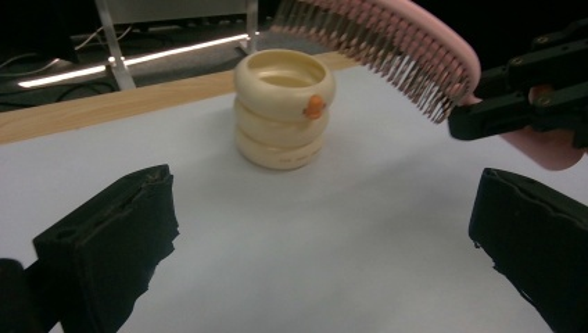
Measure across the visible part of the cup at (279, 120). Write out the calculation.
True size ≈ 12.9 cm
Edges: (272, 169), (289, 51)
Apparent size = √((289 - 272)² + (169 - 51)²) = 119 px
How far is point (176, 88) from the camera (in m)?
0.464
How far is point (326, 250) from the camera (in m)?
0.270
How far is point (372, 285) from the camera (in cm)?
25.1
